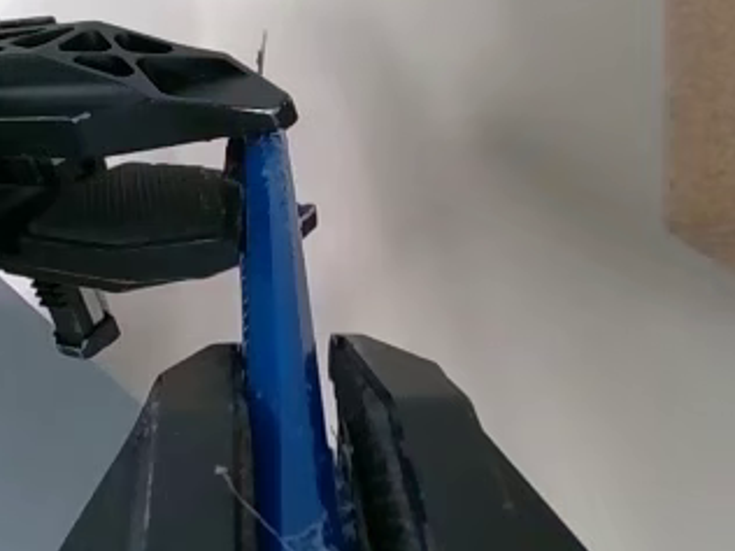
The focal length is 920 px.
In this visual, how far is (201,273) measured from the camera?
153mm

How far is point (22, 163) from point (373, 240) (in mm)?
84

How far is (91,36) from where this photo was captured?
143 mm

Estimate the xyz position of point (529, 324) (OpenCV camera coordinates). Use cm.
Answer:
(2.9, 0.9, 17.5)

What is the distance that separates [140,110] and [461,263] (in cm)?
8.0

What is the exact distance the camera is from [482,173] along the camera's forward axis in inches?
7.51

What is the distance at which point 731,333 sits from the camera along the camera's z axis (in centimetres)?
15.1

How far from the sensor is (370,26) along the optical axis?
8.79 inches

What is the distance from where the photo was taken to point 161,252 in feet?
0.492

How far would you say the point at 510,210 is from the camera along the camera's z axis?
0.184 m

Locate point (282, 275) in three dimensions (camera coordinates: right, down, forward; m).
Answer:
(-0.009, 0.000, 0.099)

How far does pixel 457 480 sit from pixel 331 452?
0.046 feet

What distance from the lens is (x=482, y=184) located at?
0.624 feet

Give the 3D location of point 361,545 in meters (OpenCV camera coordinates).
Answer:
(-0.001, 0.021, 0.071)

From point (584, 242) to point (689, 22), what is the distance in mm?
68

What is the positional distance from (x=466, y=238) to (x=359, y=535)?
0.123m

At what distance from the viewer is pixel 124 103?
13.1 cm
